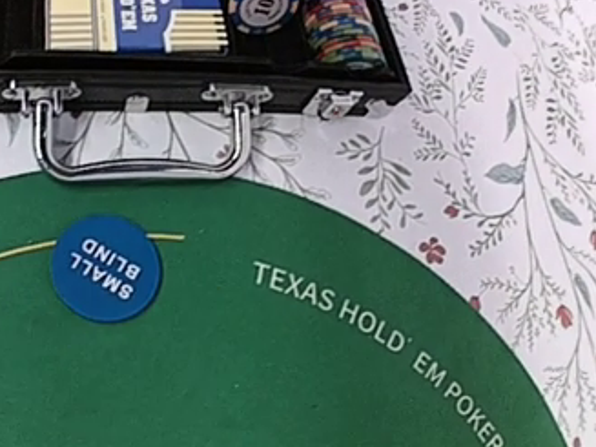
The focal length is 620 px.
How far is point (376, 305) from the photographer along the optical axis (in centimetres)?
31.1

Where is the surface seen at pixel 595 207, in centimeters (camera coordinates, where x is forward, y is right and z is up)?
(41.8, 21.6, 1.2)

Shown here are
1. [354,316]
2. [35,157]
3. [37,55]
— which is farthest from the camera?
[354,316]

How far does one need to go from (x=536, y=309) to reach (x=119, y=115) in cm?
26.3

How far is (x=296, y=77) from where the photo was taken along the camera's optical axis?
30.5 cm

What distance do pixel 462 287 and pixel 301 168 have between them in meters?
0.111

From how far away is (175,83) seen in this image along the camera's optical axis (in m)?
0.285

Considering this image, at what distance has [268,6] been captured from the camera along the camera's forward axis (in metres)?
0.327

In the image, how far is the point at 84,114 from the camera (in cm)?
28.9

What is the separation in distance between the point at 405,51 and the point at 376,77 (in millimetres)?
84

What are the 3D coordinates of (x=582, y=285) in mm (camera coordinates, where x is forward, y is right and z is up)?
(382, 189, -40)

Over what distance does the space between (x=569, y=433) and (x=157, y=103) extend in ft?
0.979

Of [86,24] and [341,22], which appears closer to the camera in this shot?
[86,24]

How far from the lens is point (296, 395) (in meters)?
0.276

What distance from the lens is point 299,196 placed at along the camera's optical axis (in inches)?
12.50

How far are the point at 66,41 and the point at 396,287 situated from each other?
20.6 cm

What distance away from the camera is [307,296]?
0.297m

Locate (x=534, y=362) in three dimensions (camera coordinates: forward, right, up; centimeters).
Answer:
(34.2, 14.0, -8.0)

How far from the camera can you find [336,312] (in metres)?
0.300

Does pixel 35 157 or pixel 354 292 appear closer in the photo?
pixel 35 157

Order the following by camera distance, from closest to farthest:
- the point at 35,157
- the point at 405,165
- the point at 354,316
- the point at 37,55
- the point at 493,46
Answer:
the point at 37,55
the point at 35,157
the point at 354,316
the point at 405,165
the point at 493,46

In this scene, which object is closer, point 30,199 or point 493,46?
point 30,199

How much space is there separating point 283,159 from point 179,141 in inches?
2.19
